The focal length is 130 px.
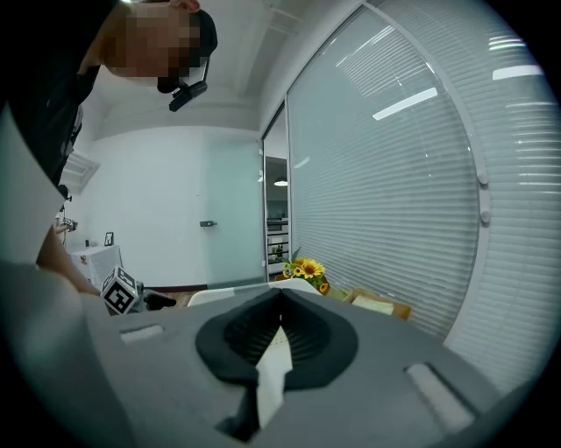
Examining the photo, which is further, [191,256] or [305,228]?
[191,256]

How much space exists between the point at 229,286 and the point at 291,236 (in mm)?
1445

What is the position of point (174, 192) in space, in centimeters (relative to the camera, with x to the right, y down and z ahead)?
(-149.3, -41.0, 154.3)

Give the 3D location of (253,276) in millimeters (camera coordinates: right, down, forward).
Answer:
(-446, 905, 2025)

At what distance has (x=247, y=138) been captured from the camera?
1907 mm

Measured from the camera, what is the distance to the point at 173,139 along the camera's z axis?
1473mm

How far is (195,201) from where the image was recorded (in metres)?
1.654

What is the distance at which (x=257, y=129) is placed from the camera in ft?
6.660

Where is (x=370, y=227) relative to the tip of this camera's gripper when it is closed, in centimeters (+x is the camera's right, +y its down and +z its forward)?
(39.8, -2.7, 41.2)

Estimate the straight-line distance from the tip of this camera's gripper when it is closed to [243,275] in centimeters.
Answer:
209.7

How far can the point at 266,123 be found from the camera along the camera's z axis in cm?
165.9

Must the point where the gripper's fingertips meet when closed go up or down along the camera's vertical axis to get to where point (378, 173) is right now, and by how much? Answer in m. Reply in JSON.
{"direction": "up", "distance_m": 0.253}

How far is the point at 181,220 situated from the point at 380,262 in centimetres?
214.1

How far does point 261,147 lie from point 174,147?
1.355 m

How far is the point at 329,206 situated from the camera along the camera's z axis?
74.8 cm

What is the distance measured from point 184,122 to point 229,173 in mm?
1223

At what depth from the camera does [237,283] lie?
6.292 ft

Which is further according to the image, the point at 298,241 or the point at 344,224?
the point at 298,241

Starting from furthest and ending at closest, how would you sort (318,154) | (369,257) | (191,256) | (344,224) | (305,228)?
1. (191,256)
2. (305,228)
3. (318,154)
4. (344,224)
5. (369,257)

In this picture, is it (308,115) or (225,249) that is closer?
(308,115)

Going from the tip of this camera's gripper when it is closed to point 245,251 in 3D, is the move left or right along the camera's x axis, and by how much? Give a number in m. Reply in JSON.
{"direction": "left", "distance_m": 0.536}

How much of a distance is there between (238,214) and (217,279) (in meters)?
1.042

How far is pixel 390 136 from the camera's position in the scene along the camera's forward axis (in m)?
0.386

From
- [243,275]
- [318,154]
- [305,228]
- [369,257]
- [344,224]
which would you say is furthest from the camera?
[243,275]

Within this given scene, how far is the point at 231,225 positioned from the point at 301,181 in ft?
4.237

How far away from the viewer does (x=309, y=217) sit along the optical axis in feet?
3.037

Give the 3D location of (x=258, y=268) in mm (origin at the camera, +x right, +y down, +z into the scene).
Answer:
(-375, 763, 2055)
